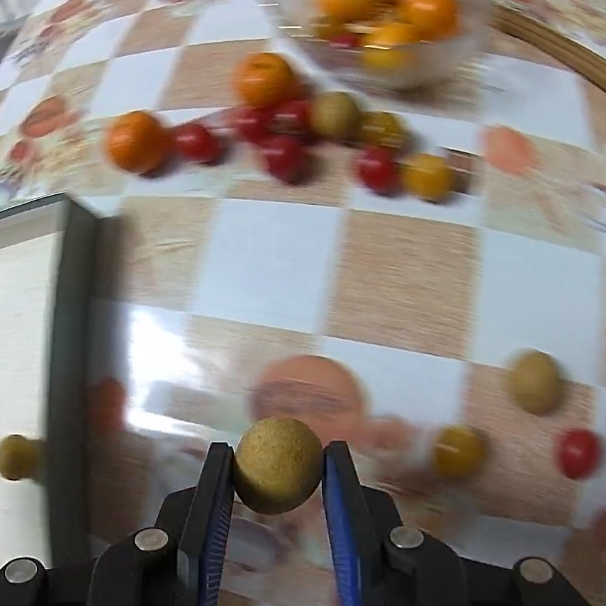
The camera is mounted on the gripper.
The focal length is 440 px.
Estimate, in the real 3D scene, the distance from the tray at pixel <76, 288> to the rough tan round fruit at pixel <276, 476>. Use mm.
162
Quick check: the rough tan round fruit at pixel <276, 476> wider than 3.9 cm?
Nope
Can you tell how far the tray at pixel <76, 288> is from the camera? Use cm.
21.2
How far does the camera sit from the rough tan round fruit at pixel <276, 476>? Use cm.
10.8
